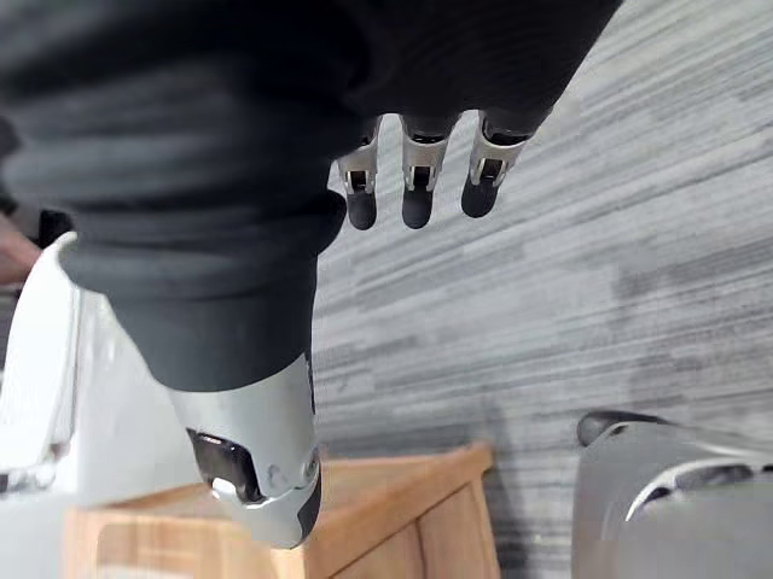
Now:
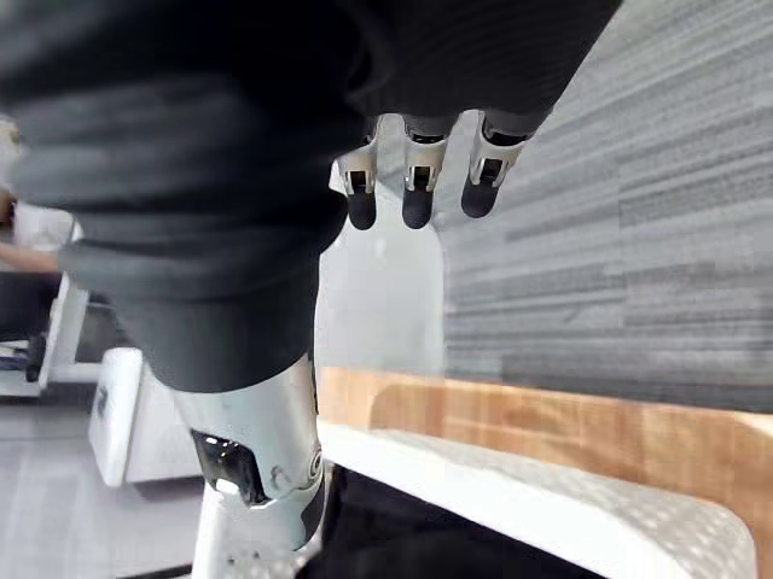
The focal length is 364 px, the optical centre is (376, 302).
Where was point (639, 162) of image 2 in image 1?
[369, 263]
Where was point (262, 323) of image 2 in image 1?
on the gripper
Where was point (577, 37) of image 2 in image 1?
on the gripper
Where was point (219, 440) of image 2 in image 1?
on the gripper
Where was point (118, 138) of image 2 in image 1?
on the gripper
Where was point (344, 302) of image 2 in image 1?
[125, 409]
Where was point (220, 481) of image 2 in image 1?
on the gripper
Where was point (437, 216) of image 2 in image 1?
hidden
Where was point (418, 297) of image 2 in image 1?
hidden
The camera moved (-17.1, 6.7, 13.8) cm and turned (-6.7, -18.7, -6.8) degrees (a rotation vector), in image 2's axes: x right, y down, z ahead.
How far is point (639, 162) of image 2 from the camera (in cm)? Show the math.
In image 1: (369, 263)
Lens distortion: small
Without the rotation = (369, 263) rotated by (6.7, 18.7, 6.8) degrees = (500, 223)
Shift in x = 500 - 639 = -139 px
Pixels from centre = 500 - 376 = 124 px
Depth = (focal length * move right - pixels from centre * move ahead) / shift = (364 * (-17.1) - 124 * 13.8) / (-139) = (-6224.4 - 1711.2) / (-139) = -7935.6 / (-139) = 57.1 cm
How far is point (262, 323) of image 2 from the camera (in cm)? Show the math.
In image 1: it moves with the camera, so can't triangulate
Estimated depth ~ 5.5 cm
